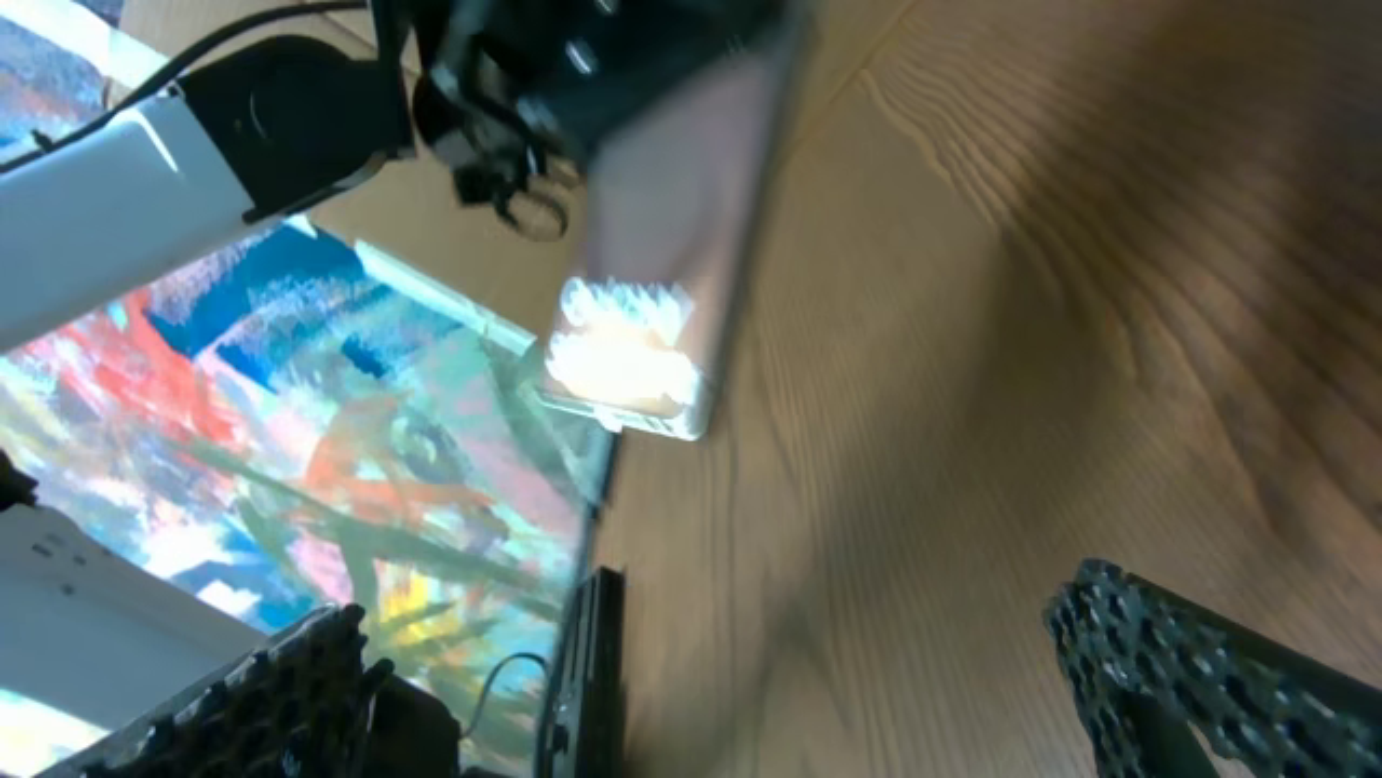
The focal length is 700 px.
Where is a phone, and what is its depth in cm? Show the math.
Pixel: (679, 169)
Edge pixels: (618, 428), (707, 65)
Size in pixels = sqrt((707 - 618)^2 + (428 - 65)^2) = 374 px
True size: about 10.2 cm
Depth = focal length * true size / size in pixels = 700 * 10.2 / 374 = 19.1 cm
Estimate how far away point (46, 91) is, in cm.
73.1
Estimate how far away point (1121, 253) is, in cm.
31.2
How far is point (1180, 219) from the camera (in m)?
0.294
